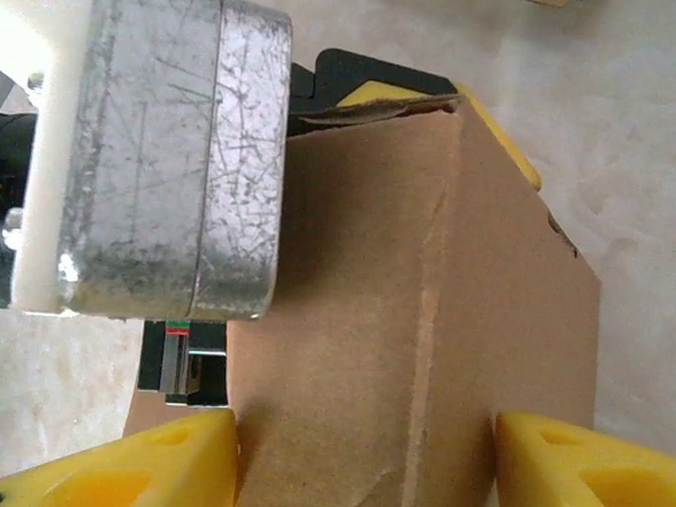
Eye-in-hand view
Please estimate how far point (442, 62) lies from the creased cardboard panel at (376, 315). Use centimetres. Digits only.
21.6
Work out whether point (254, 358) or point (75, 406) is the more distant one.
point (75, 406)
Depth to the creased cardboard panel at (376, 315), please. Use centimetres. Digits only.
7.9
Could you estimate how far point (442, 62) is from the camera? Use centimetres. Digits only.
26.2
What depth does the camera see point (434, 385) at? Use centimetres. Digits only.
7.5
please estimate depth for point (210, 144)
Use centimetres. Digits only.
6.1
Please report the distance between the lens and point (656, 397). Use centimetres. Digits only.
17.9
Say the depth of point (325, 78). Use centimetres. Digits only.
13.0
